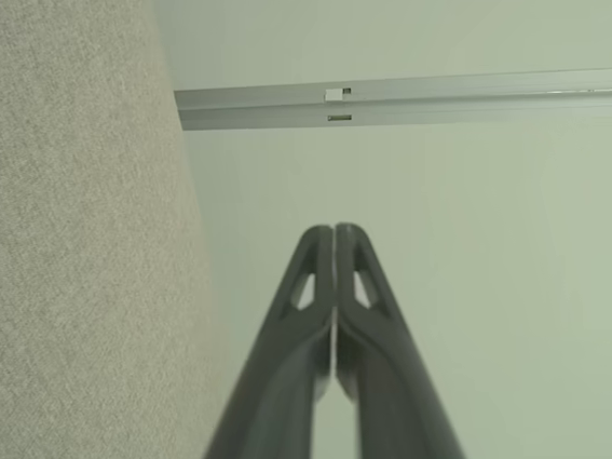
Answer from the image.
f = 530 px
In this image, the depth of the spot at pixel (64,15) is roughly 25.4 cm.
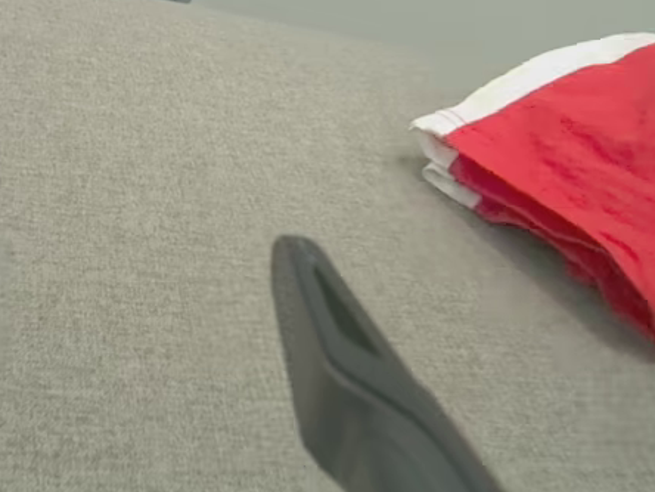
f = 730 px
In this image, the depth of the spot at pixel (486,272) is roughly 30.4 cm.
